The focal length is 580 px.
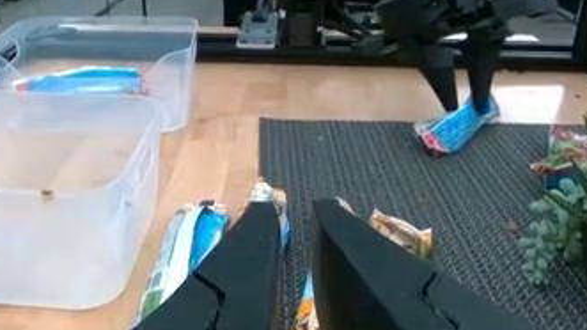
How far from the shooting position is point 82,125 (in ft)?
1.419

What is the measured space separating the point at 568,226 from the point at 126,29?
52.2 cm

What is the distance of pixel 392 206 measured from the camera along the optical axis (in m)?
0.448

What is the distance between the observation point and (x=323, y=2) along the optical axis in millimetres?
716

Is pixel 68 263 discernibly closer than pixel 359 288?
No

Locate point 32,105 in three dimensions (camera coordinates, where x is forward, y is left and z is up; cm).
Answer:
(42.4, 20.2, 4.6)

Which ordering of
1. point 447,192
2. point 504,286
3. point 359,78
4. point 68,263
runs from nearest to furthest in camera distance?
point 68,263
point 504,286
point 447,192
point 359,78

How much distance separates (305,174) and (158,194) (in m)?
0.122

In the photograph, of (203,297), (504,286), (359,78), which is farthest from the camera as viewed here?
(359,78)

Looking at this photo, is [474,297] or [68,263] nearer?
[474,297]

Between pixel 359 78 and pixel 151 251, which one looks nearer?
pixel 151 251

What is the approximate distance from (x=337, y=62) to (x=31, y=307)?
50.3cm

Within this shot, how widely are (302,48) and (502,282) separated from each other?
43.4 cm

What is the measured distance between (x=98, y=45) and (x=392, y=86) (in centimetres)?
36.3

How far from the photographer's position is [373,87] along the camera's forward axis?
2.189ft

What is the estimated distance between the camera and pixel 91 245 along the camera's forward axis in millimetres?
315

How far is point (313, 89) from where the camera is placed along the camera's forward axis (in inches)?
26.02

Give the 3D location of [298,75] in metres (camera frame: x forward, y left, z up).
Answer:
(0.696, -0.005, 0.110)

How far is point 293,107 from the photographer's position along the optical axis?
2.002ft

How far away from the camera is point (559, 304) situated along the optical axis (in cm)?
36.3

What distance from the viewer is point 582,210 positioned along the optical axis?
1.134ft

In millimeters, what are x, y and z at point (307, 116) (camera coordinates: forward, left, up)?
(592, -13, 51)

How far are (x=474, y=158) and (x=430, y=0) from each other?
5.64 inches
